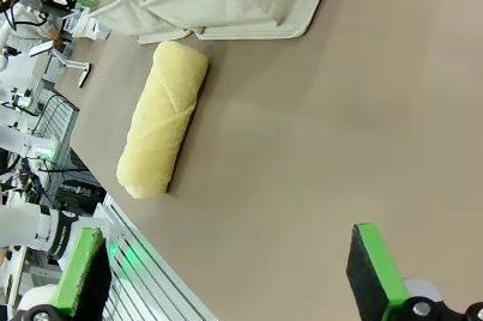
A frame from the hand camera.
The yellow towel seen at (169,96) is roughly 7.6 cm across.
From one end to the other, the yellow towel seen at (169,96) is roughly 22.1 cm.
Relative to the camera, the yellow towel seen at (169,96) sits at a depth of 59.0 cm.
